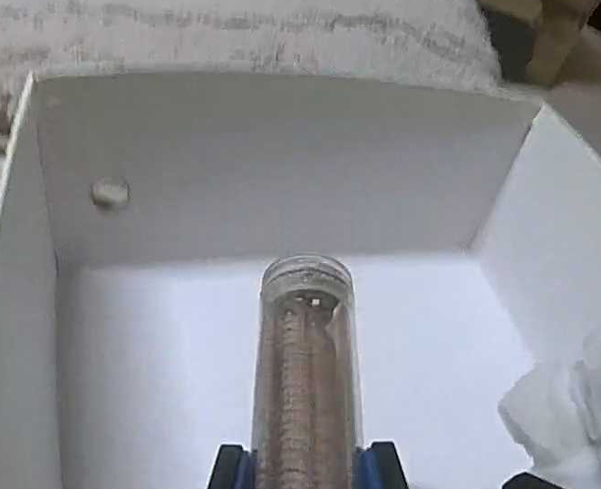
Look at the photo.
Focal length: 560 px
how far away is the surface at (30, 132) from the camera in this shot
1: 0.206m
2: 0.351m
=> 1
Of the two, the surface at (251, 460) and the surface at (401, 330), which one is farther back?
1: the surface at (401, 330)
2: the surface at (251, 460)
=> 1
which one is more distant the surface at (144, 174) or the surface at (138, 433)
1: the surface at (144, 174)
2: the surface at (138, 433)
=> 1
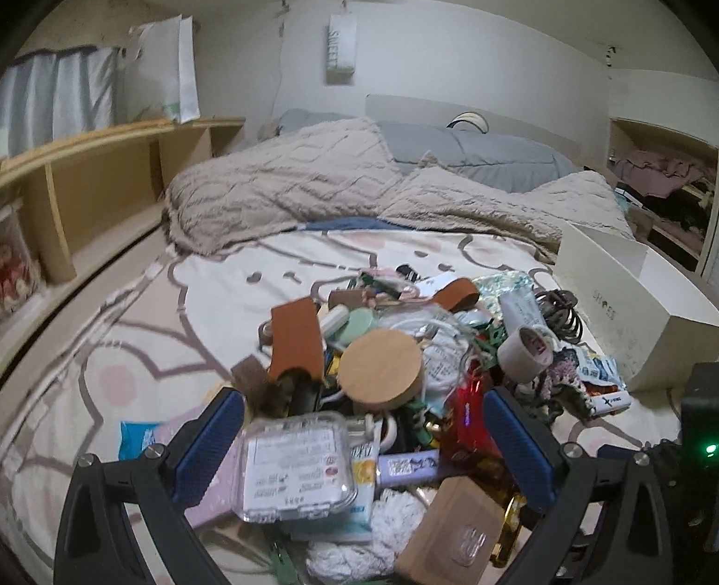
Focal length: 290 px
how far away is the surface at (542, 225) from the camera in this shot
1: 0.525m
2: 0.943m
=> 1
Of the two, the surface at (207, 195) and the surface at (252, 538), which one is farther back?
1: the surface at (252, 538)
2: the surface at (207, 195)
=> 2
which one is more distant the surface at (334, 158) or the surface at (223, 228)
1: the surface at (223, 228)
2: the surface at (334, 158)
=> 2
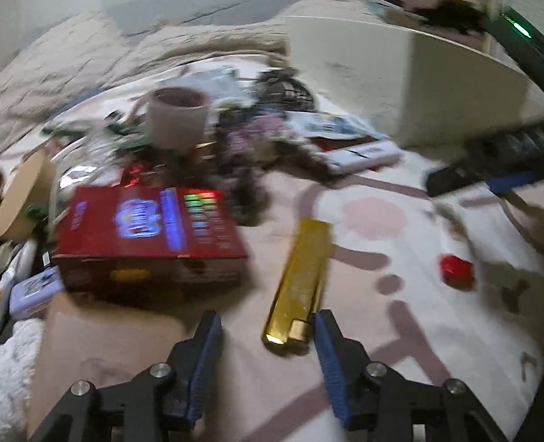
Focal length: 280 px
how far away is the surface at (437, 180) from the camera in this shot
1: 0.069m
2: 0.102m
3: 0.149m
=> 3
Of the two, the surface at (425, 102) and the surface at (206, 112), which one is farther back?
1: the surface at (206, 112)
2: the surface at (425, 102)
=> 2
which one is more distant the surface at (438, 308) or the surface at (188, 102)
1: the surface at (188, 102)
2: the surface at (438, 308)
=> 1
